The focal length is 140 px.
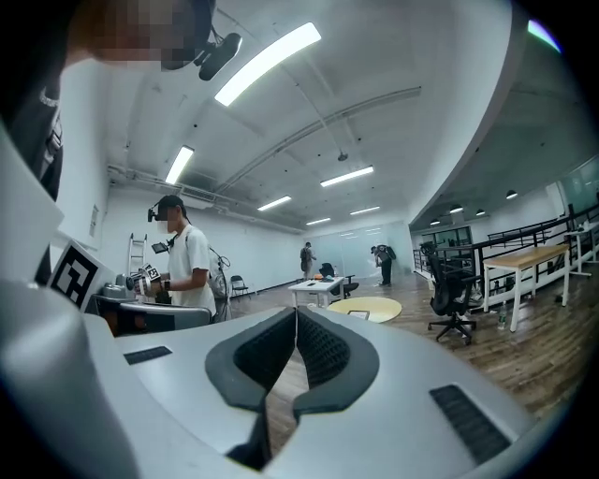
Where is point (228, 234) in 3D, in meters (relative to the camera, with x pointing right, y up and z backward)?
(-2.428, 0.117, -4.806)

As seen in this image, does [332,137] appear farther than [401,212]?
No

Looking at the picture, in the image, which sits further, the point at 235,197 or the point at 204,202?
the point at 235,197

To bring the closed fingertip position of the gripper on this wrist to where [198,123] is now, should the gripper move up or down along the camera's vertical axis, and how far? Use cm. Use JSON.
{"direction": "up", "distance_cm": 204.5}

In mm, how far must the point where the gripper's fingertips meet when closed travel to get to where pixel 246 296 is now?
5425

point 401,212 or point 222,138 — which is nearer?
point 222,138

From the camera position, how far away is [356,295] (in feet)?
12.220

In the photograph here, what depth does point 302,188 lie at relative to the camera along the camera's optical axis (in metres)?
5.059

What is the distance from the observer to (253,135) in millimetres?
2328

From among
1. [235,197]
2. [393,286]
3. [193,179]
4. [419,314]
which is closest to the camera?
[419,314]

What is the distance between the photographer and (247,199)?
5.326 m

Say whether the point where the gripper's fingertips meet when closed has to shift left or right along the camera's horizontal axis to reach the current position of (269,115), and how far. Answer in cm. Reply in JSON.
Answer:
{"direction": "left", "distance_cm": 46.0}

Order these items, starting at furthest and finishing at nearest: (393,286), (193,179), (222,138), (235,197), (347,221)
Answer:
(347,221)
(235,197)
(393,286)
(193,179)
(222,138)

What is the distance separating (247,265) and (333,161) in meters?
4.585

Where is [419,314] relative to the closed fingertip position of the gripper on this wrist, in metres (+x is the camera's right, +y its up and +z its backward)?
(2.115, -1.270, -1.681)

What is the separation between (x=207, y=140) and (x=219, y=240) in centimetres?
316.3

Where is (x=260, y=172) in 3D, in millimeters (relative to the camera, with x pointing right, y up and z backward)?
(-1043, 1897, -3851)

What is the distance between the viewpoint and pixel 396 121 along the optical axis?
2.119 meters

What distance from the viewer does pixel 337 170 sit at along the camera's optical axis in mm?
4081

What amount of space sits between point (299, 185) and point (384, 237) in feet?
14.515

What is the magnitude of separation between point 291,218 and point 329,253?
2.608m

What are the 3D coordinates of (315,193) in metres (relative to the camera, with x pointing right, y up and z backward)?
(0.780, 1.792, -5.525)

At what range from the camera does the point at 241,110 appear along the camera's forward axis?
176.8cm

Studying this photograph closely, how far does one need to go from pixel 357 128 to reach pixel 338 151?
0.797 metres

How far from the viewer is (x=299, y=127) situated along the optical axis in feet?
7.489

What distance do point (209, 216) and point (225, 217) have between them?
0.603 meters

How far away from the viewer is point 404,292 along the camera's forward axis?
308.6cm
